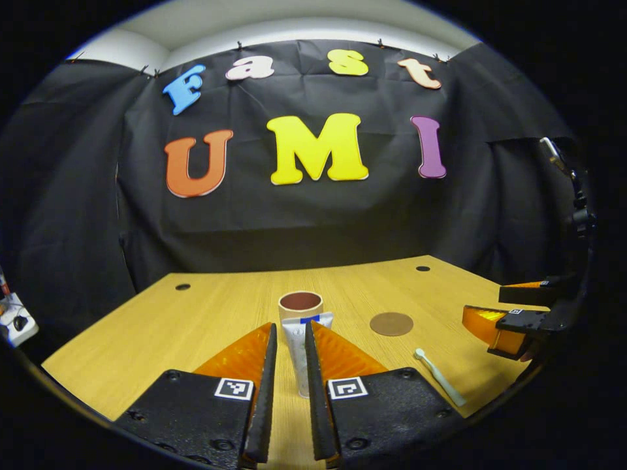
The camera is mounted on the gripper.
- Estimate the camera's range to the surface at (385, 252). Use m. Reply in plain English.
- The surface at (385, 252) is at a depth of 0.753 meters.
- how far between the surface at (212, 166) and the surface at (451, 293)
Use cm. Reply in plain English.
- The distance separating the surface at (212, 166) and the surface at (451, 293) is roughly 88.1 centimeters.
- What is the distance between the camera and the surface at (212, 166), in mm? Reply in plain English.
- Seen from the camera, the surface at (212, 166) lies at a depth of 645 millimeters.
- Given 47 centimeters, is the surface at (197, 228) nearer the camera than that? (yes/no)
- no
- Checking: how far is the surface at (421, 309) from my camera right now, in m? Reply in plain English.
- The surface at (421, 309) has a depth from the camera of 0.405 meters.
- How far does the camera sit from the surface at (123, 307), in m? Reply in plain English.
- The z-distance from the camera to the surface at (123, 307) is 0.359 meters.
